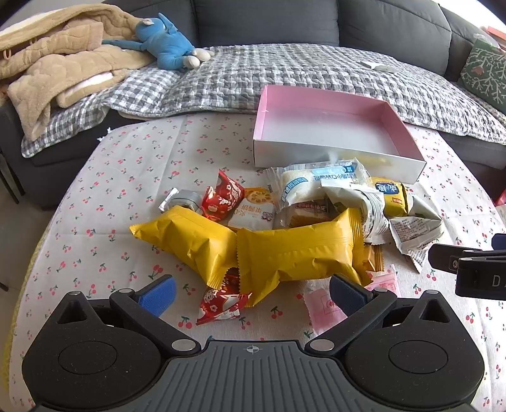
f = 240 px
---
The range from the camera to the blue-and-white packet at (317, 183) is twenty-four centimetres.
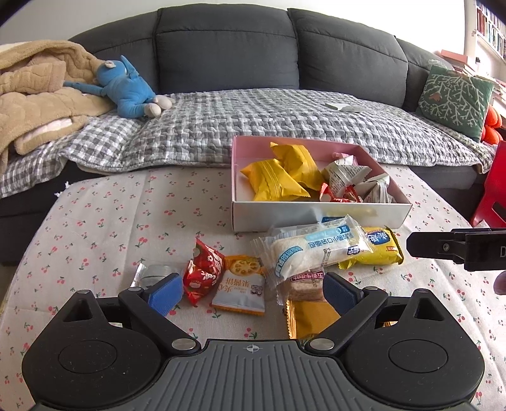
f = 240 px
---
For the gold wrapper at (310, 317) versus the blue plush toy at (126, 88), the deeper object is the blue plush toy.
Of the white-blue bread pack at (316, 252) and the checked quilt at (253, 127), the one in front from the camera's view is the white-blue bread pack.
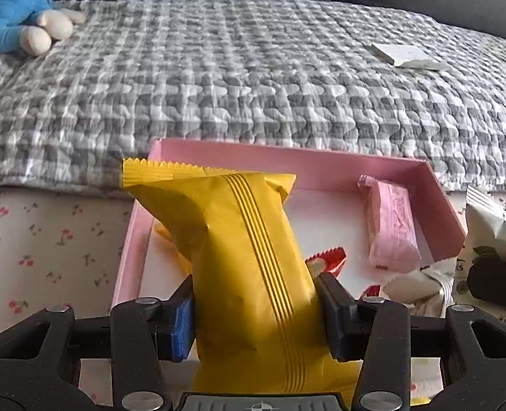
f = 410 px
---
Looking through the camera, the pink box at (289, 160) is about thirty-six centimetres away.
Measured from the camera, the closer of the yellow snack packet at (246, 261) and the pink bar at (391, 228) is the yellow snack packet.
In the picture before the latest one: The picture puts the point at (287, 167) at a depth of thirty-six centimetres.
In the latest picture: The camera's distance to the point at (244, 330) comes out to twelve centimetres.
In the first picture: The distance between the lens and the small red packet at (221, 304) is eighteen centimetres.
